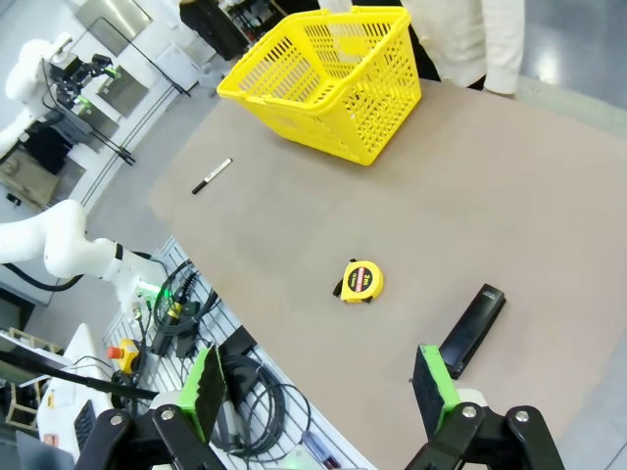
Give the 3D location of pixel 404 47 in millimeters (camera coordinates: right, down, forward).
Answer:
(150, -323, 514)

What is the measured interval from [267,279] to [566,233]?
1.594ft

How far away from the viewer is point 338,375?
0.476 meters

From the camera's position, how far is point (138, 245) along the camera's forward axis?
285.5 centimetres

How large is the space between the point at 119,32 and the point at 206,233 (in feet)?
13.303

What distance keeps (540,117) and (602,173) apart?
0.148 m

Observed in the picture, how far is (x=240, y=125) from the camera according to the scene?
0.934 m

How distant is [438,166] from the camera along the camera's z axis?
1.785ft

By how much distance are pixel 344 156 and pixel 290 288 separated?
0.256 m

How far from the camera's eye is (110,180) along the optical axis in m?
4.061

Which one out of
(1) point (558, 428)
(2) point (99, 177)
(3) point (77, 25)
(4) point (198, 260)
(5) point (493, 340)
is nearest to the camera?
(1) point (558, 428)

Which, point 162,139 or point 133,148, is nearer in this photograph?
point 162,139

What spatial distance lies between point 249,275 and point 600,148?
643 mm

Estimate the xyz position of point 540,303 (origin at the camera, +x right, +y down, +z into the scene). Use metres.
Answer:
(0.282, 0.075, 0.376)

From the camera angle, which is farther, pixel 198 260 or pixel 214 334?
pixel 214 334

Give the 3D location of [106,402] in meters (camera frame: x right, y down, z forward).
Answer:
(-0.616, 0.477, 0.858)

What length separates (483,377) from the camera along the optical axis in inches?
14.78

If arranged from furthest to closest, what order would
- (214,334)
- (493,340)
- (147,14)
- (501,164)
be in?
(147,14)
(214,334)
(501,164)
(493,340)

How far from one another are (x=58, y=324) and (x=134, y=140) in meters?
2.465

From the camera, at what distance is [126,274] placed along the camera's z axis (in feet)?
3.003

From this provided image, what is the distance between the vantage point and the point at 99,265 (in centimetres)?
83.4

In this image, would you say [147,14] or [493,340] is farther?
[147,14]

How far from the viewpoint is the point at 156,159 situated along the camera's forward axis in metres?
3.513
